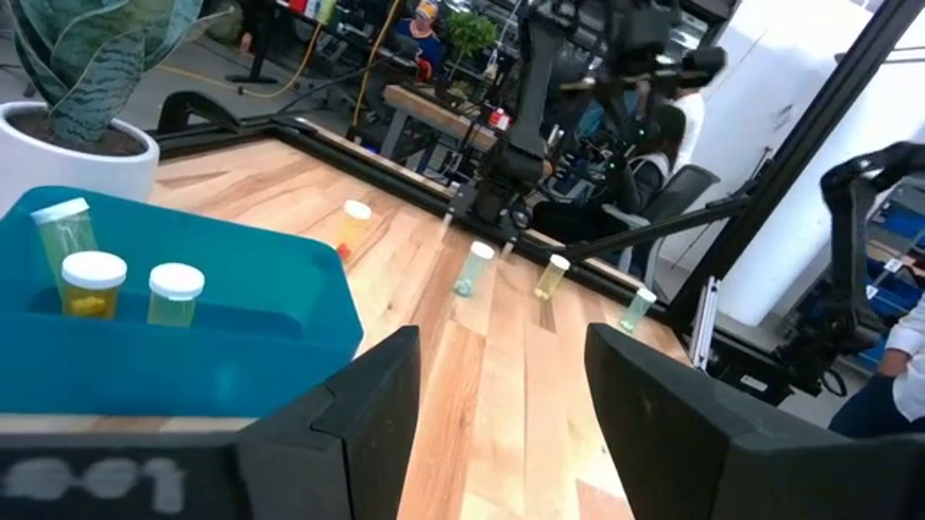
Is the gripper's left side, from the camera's view, the side facing the white cap @ (94, 269)?
a. no
b. yes
=> b
Hit the white cap @ (94, 269) sideways toward the farthest side edge of the frame. Which way is that, left or right?
a. right
b. left
=> a
